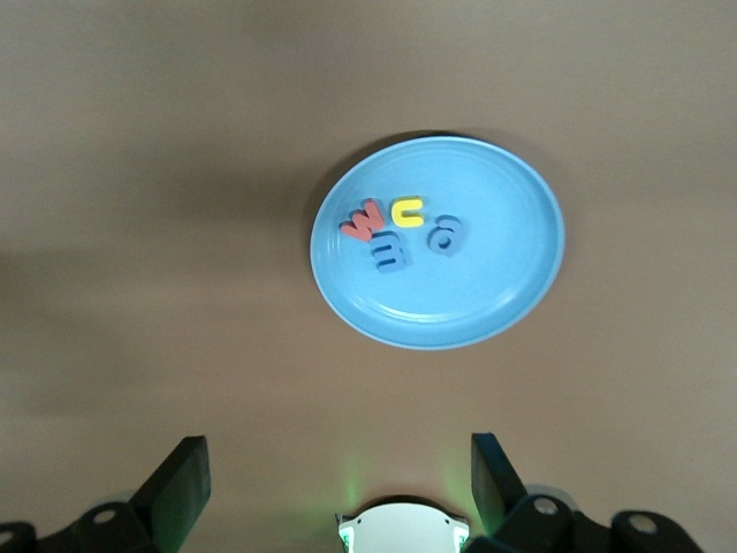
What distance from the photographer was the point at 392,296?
1.297 ft

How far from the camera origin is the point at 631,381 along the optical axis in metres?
0.464

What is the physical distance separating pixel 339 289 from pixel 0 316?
343 millimetres

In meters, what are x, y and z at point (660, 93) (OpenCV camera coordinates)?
(0.196, -0.125, 0.299)

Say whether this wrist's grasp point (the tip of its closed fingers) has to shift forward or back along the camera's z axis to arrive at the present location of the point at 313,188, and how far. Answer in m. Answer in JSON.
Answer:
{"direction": "forward", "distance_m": 0.183}

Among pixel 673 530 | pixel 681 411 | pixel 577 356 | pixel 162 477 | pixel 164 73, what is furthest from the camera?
pixel 681 411

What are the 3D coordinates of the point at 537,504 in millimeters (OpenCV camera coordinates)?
(39, 53, 104)

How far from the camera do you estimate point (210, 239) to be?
0.377m

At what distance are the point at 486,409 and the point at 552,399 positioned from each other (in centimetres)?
7.1

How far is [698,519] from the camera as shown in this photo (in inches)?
24.47

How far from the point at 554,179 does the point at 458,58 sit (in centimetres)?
11.6

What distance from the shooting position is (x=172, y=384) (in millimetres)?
487

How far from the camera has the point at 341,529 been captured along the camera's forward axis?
639 millimetres

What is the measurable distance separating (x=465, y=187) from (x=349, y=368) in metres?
0.226

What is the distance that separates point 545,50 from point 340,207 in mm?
175

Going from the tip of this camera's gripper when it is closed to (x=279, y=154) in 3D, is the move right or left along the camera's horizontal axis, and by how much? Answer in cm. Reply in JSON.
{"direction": "left", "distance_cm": 5.8}

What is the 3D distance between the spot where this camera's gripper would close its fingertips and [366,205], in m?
0.213

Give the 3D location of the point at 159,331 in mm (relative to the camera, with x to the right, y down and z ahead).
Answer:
(-210, 53, 440)

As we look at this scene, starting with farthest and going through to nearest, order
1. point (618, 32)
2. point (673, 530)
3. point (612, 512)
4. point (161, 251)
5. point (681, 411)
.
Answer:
1. point (612, 512)
2. point (681, 411)
3. point (161, 251)
4. point (618, 32)
5. point (673, 530)

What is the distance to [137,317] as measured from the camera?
1.414ft

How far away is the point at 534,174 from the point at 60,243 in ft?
1.287

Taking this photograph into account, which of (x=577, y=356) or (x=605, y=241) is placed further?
(x=577, y=356)

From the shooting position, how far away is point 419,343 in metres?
0.407

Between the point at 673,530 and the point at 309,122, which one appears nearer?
the point at 673,530

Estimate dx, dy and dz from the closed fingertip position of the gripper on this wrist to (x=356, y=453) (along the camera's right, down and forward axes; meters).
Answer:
(-0.008, 0.158, 0.389)

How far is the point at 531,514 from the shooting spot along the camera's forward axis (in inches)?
3.98

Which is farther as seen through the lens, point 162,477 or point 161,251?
point 161,251
